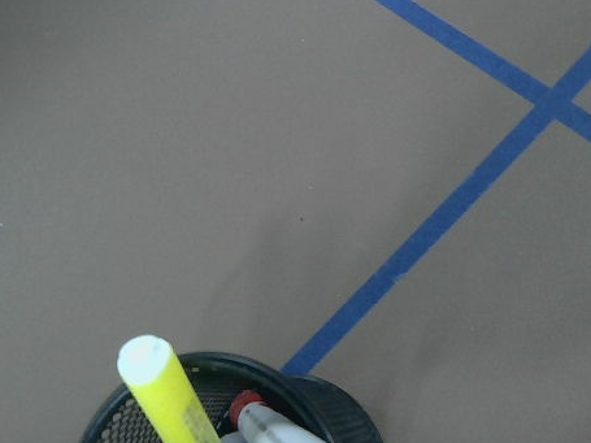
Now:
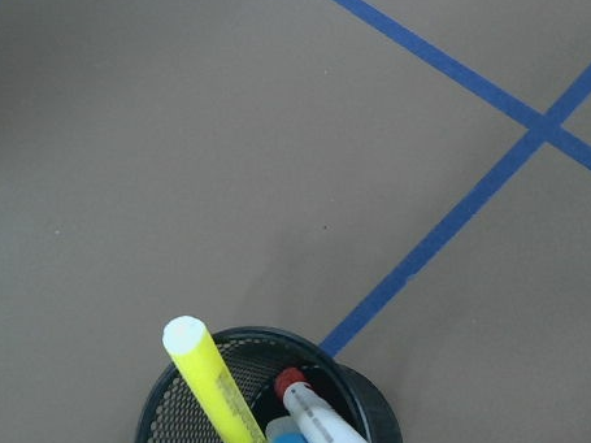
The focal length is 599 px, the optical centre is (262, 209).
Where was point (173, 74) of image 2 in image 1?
[130, 44]
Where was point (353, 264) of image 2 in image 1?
[334, 261]
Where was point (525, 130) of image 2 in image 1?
[531, 106]
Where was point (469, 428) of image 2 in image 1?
out of view
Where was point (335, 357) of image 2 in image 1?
[312, 371]
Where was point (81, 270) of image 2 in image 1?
[27, 268]
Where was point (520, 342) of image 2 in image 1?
[525, 352]
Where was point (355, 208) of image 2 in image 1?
[336, 197]
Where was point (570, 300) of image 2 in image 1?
[584, 304]
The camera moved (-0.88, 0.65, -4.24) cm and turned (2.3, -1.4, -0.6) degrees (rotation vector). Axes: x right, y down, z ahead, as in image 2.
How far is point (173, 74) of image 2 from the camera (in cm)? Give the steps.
Same point in image 1: (130, 44)
Lens distortion: small
Corrected for the turn = (130, 44) rotated by (-2.3, 1.4, 0.6) degrees = (148, 69)
Parallax in x = 148 - 173 = -25 px
Pixels from centre = 148 - 262 = -114 px
Depth = (focal length · move right - pixels from centre · move ahead) / parallax = (599 · (-0.88) - (-114) · (-4.24)) / (-25) = (-527.12 - 483.36) / (-25) = -1010.48 / (-25) = 40.4 cm
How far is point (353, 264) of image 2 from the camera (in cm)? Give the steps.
Same point in image 1: (334, 261)
Lens distortion: small
Corrected for the turn = (334, 261) rotated by (-2.3, 1.4, 0.6) degrees = (349, 286)
Parallax in y = 286 - 264 = 22 px
Pixels from centre = 286 - 209 = 77 px
Depth = (focal length · move down - pixels from centre · move ahead) / parallax = (599 · 0.65 - 77 · (-4.24)) / 22 = (389.35 - (-326.48)) / 22 = 715.83 / 22 = 32.5 cm
